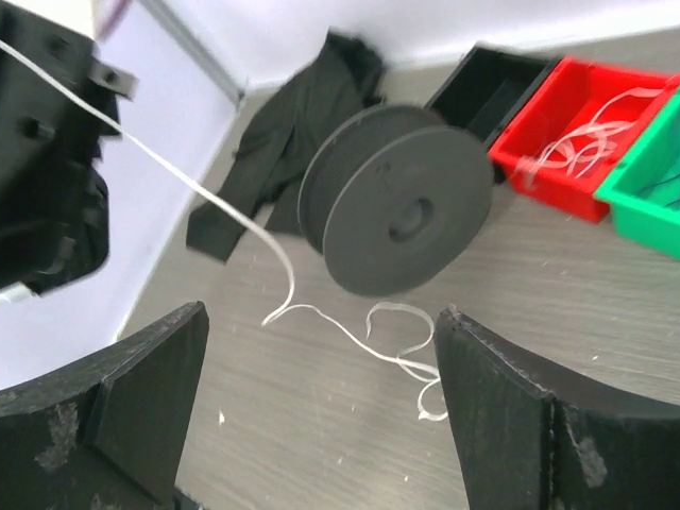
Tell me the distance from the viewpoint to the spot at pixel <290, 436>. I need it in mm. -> About 540 mm.
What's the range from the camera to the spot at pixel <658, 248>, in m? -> That's 0.431 m.
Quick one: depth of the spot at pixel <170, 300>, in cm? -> About 78.1 cm.
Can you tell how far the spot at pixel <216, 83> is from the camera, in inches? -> Approximately 39.8 in.
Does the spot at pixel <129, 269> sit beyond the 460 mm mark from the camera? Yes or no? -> Yes
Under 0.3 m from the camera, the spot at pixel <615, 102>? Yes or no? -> No
